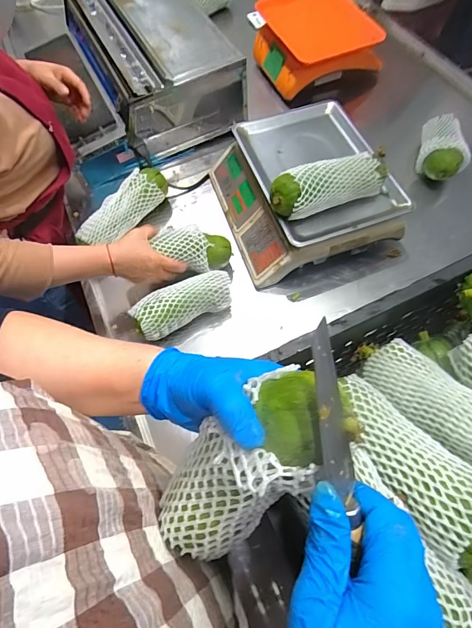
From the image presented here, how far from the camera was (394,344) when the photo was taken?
1.415 ft

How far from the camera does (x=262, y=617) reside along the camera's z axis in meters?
0.632

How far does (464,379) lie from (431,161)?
0.586 meters

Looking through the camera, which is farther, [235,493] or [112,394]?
[112,394]

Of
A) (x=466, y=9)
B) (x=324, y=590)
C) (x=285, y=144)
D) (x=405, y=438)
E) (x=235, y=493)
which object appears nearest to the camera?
(x=324, y=590)

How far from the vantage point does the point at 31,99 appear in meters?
0.646

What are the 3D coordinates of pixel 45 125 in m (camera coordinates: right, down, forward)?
(-0.322, -0.320, 0.615)

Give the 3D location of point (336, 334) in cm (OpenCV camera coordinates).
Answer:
(10.5, 2.2, 38.1)

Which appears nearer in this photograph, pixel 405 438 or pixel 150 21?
pixel 405 438

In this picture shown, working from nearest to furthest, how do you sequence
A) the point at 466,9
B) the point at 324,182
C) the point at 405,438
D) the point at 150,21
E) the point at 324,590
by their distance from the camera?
1. the point at 324,590
2. the point at 405,438
3. the point at 324,182
4. the point at 150,21
5. the point at 466,9

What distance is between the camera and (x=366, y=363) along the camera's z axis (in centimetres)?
43.1

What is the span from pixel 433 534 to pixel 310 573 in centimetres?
18.4

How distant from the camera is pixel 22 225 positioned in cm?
72.4

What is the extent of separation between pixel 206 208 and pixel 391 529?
1.012 metres

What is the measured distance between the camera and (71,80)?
68.8 cm

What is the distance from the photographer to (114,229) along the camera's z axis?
743mm

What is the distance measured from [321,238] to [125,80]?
0.563 metres

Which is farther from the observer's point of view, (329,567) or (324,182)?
(324,182)

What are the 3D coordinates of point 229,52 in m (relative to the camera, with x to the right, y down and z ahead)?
(-0.014, -0.568, 0.789)

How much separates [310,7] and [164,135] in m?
0.595

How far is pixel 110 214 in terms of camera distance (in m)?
0.735

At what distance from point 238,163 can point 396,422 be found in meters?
0.619

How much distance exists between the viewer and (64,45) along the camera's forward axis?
3.047 feet
